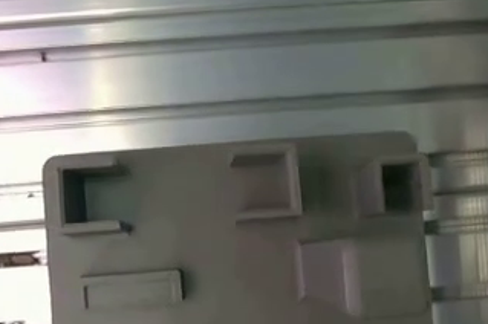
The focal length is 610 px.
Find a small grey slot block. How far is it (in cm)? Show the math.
Position in the image: (141, 291)
Opposite edges: (82, 295), (181, 287)
Size in the image = sqrt((181 - 82)^2 + (295 - 287)^2) = 99 px
Real size: about 5.5 cm
Distance from the camera = focal length * real size / size in the image = 610 * 5.5 / 99 = 33.9 cm
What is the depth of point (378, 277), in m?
0.210
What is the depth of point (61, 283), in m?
0.343
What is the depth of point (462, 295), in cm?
35.7
